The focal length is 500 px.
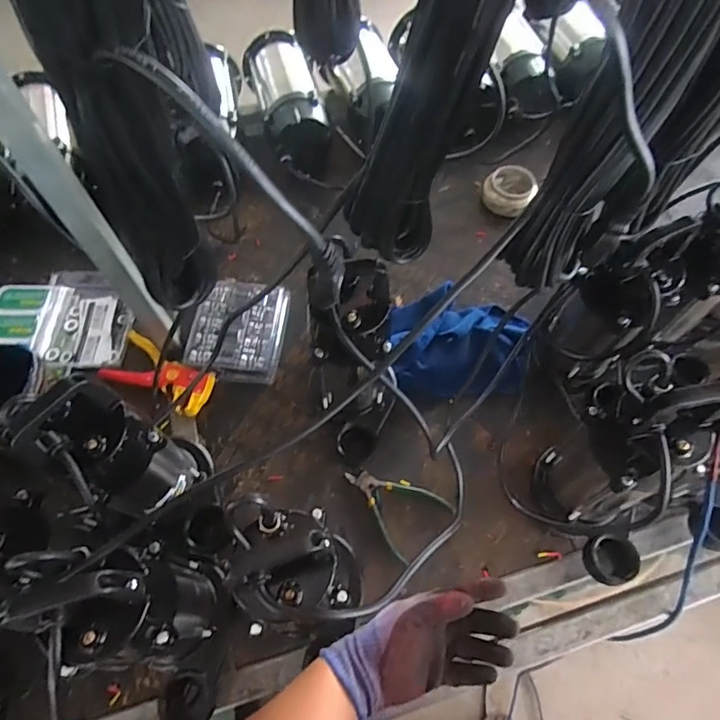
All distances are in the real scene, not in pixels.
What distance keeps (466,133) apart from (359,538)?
2.563 feet

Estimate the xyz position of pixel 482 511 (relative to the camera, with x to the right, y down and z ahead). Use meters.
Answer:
(0.165, 0.206, 0.676)

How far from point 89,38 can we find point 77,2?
0.015 m

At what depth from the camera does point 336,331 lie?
49.8 cm

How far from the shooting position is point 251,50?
985 millimetres

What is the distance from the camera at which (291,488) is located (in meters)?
0.688

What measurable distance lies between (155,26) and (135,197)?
319mm

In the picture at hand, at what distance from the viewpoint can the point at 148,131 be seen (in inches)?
10.26

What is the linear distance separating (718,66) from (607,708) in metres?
1.415

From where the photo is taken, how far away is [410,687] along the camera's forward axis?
0.482 m

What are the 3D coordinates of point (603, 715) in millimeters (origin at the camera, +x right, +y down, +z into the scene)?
(584, 854, 1198)

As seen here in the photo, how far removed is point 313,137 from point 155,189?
0.679 m

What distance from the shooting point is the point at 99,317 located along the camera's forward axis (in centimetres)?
79.7

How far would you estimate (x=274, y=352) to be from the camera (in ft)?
2.537

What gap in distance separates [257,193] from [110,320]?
0.359 m

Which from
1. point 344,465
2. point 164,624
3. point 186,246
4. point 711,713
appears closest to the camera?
point 186,246

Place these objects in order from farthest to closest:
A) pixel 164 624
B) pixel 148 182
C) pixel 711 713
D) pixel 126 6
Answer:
1. pixel 711 713
2. pixel 164 624
3. pixel 148 182
4. pixel 126 6

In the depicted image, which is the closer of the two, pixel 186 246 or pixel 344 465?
pixel 186 246

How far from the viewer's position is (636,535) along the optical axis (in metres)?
0.667

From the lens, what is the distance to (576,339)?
656 mm

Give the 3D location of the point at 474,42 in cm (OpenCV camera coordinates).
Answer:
(6.2, -17.2, 27.0)

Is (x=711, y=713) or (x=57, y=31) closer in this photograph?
(x=57, y=31)

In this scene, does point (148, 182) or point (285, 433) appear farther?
point (285, 433)
